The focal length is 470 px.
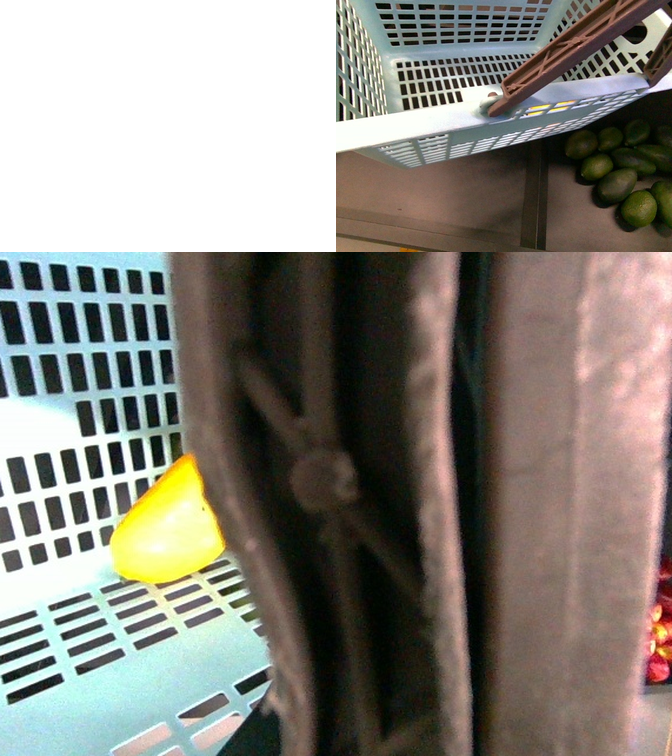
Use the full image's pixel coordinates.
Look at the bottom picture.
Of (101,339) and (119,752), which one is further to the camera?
(101,339)

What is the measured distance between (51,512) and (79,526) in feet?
0.057

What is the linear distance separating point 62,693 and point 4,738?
0.088ft

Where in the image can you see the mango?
(165,529)

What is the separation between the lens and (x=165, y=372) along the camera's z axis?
292 mm

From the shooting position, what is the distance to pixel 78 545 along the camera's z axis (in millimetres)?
288

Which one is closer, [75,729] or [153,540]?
[75,729]

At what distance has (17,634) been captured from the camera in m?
0.257

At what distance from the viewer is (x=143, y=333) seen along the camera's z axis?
0.911ft

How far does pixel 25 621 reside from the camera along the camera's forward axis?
266 mm

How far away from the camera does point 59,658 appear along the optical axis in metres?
0.239

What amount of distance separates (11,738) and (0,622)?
0.307ft

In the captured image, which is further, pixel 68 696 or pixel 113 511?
pixel 113 511

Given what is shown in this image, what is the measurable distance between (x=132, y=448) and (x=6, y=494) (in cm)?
7.1

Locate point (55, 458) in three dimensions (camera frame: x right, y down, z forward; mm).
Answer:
(-160, -26, 266)

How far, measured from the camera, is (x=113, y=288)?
0.857 ft

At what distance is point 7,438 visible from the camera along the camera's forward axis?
0.248 meters

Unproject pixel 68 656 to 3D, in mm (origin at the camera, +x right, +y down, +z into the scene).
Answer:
(-138, 79, 240)
